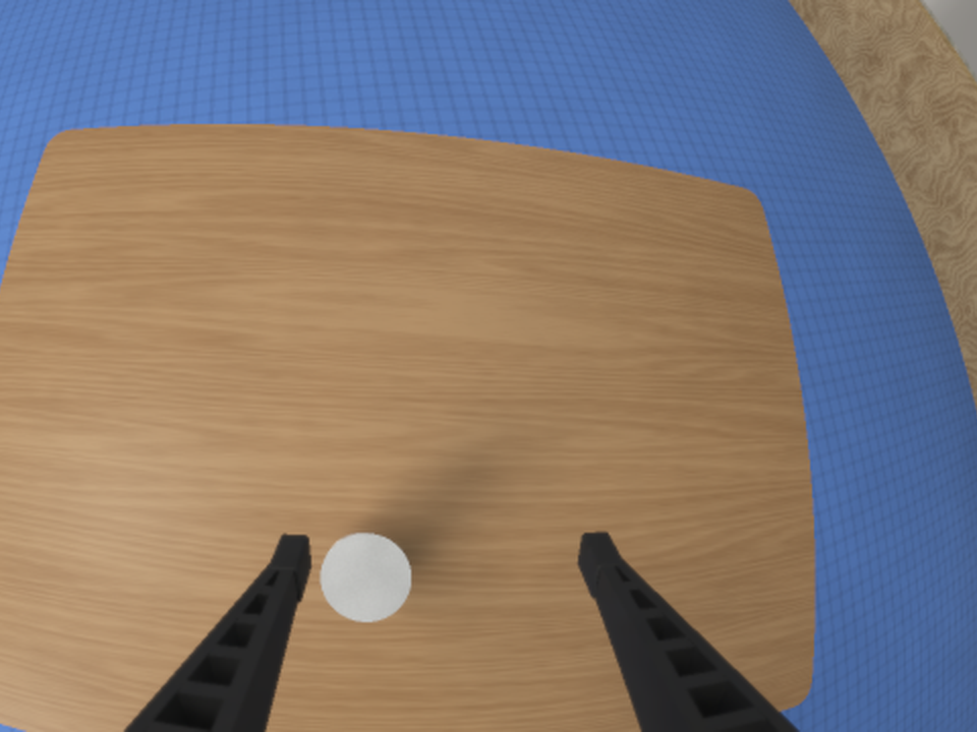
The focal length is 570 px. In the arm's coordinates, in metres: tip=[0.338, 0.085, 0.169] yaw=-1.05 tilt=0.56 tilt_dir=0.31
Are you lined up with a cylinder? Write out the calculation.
Cylinder: at (365, 576)
Going straight down, the gripper lands at: (394, 542)
Offset right in the image ≈ -0.017 m
Offset up in the image ≈ -0.011 m
Image right, in the arm's axes = (cos(yaw), sin(yaw)) = (cos(-1.05), sin(-1.05)) = (0.498, -0.867)
Image up, in the arm's axes = (-sin(yaw), cos(yaw)) = (0.867, 0.498)
Move = offset right · image right + offset up · image up = -0.017 · (0.498, -0.867) + (-0.011) · (0.867, 0.498) = (-0.018, 0.009) m
Goal = tip + move = (0.338, 0.085) + (-0.018, 0.009) = (0.320, 0.094) m
Length of the move = √((-0.018)² + 0.009²) = 0.02012 m
Lined up (within 0.02 m)? 0.02012 ≥ 0.02, so no
